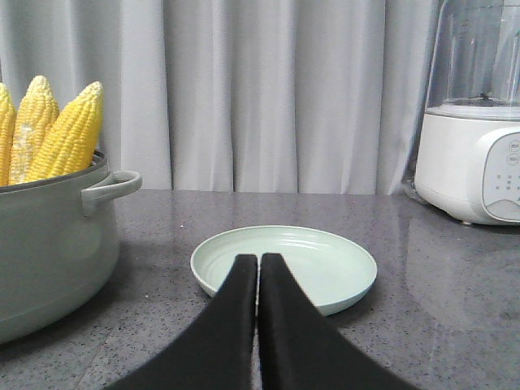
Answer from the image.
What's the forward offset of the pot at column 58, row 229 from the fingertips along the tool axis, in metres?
0.191 metres more.

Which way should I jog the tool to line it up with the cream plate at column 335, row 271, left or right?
Pretty sure it's right.

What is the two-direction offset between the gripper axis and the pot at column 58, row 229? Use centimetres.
The sideways and vertical offset from the gripper's axis to the pot at column 58, row 229 is 16.2 centimetres to the left and 8.2 centimetres down.

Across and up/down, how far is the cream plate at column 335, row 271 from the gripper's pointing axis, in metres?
To line the gripper up with the cream plate at column 335, row 271 in its own frame, it should move 0.084 metres to the right and 0.183 metres down.

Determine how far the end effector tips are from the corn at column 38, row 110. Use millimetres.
About 417 millimetres from the corn at column 38, row 110.

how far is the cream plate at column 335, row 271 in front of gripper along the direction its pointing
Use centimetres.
It's 27.9 centimetres.

